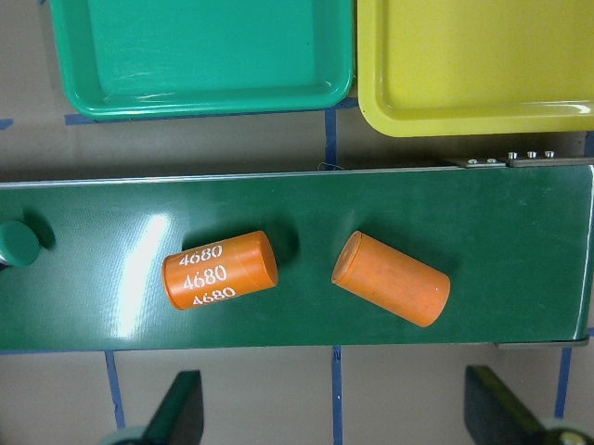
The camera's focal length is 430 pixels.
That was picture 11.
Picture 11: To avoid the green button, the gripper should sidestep right.
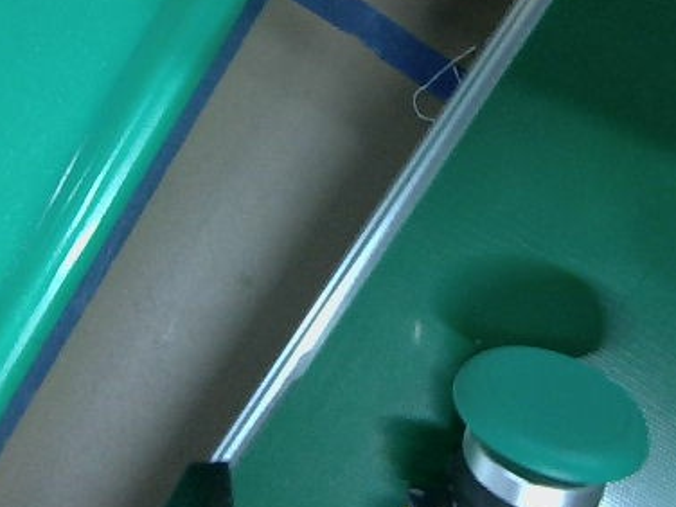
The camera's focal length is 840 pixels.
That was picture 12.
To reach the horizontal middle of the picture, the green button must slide left.
